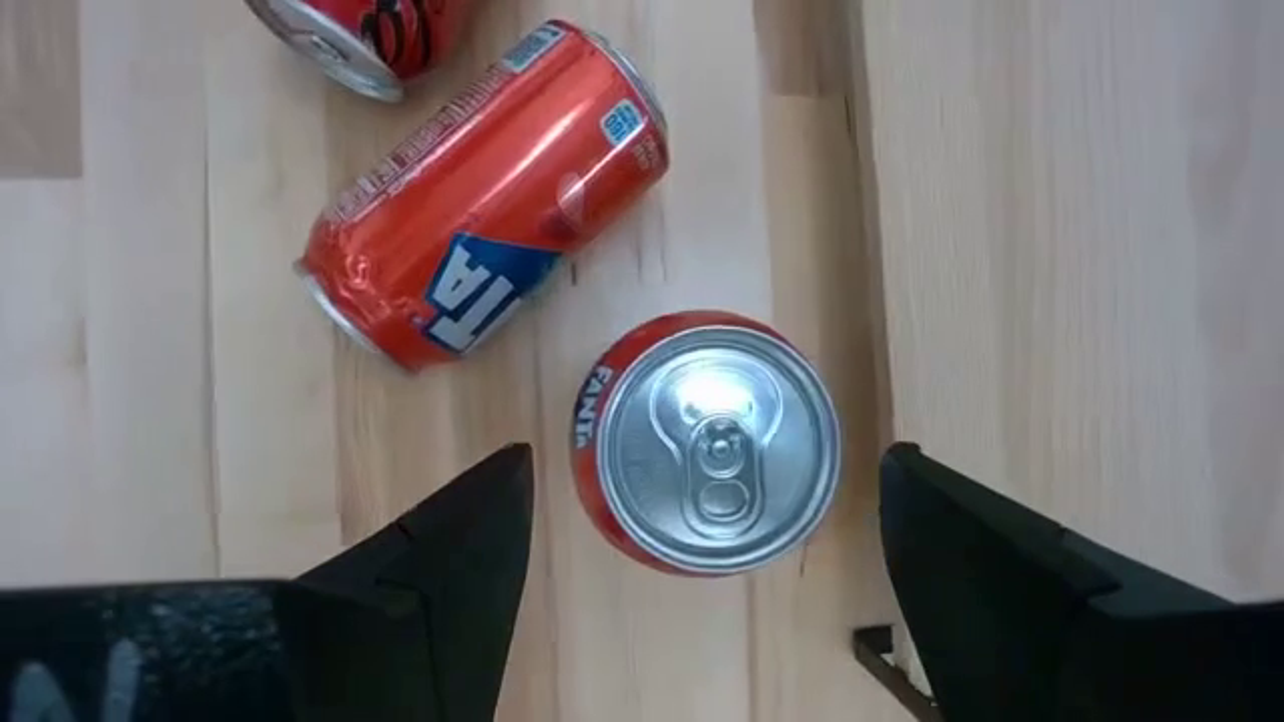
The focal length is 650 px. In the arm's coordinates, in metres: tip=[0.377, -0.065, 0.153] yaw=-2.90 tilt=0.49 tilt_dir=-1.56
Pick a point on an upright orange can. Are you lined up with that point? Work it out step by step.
Upright orange can: at (707, 446)
Spot straight below the gripper: (682, 465)
Offset right in the image ≈ 0.005 m
Offset up in the image ≈ 0.005 m
Image right, in the arm's axes = (cos(yaw), sin(yaw)) = (cos(-2.90), sin(-2.90)) = (-0.971, -0.239)
Image up, in the arm's axes = (-sin(yaw), cos(yaw)) = (0.239, -0.971)
Move = offset right · image right + offset up · image up = 0.005 · (-0.971, -0.239) + 0.005 · (0.239, -0.971) = (-0.004, -0.006) m
New position = tip + move = (0.377, -0.065) + (-0.004, -0.006) = (0.373, -0.071) m
Length of the move = √((-0.004)² + (-0.006)²) = 0.007 m
Lined up (within 0.02 m)? 0.007 < 0.02, so yes
